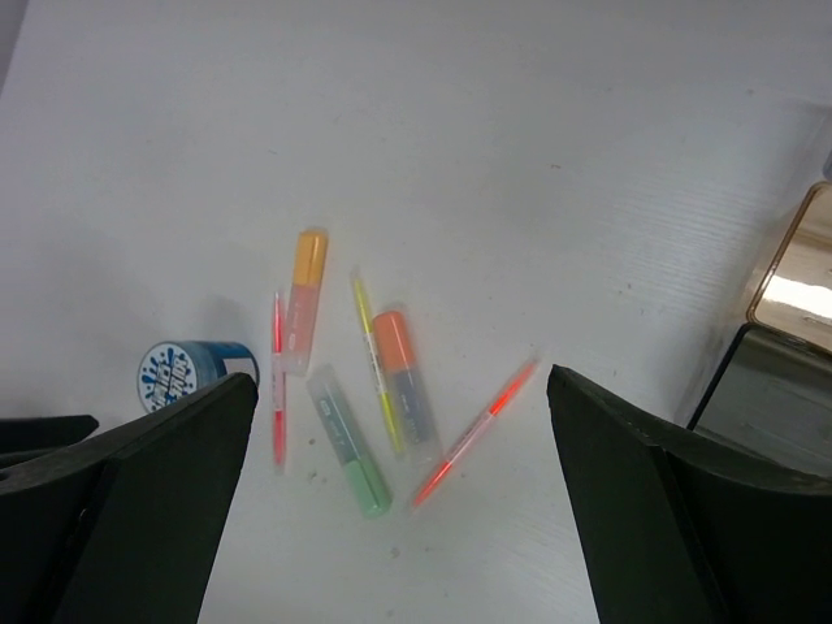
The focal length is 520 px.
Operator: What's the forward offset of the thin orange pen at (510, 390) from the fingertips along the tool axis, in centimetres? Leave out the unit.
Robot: 11.3
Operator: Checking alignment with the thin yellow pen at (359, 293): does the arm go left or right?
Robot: left
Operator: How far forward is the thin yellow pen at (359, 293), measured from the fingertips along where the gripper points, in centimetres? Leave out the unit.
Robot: 19.8
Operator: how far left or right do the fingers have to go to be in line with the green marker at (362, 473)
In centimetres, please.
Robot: left 3.7
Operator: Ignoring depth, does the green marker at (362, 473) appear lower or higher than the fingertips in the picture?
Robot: lower
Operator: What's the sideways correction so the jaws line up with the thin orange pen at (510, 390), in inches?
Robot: right 2.8
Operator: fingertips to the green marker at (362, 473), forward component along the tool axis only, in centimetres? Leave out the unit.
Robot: 7.7
